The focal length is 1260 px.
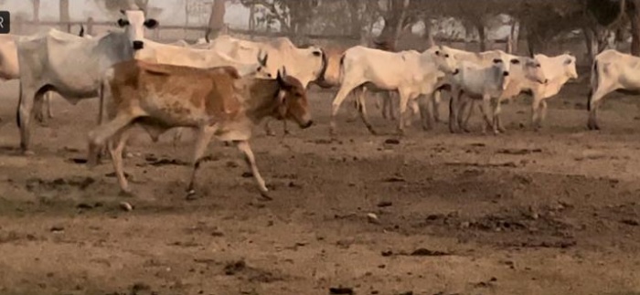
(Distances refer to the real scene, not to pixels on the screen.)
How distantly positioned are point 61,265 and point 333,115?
43.2 ft

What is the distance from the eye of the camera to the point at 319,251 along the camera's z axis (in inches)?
406

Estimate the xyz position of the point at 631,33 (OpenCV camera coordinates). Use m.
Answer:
(9.50, -3.49, 38.44)

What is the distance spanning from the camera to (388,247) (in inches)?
416

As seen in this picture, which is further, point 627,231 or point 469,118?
point 469,118

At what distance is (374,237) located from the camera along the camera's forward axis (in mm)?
11047

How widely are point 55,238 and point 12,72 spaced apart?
535 inches

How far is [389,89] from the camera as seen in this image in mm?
23625

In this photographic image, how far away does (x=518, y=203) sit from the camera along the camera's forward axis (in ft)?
42.6

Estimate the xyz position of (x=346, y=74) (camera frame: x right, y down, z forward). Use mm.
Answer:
(476, -1336, 23016)

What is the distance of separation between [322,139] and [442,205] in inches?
318

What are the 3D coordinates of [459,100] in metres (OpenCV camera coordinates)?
(2.63, -0.90, 23.73)

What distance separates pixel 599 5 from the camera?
37.2m

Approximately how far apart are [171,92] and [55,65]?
13.9 feet

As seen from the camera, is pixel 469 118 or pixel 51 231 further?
pixel 469 118

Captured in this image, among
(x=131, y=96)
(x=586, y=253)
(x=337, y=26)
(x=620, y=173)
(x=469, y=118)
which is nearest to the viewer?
(x=586, y=253)

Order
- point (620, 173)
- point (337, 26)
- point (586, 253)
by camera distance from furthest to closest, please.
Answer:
point (337, 26)
point (620, 173)
point (586, 253)

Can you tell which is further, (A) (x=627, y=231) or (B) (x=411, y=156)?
(B) (x=411, y=156)

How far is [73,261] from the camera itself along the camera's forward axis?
9.73 meters

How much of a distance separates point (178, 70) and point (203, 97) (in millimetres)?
398

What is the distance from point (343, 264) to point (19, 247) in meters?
2.71

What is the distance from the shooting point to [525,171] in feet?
51.9

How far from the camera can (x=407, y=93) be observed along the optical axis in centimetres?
2344
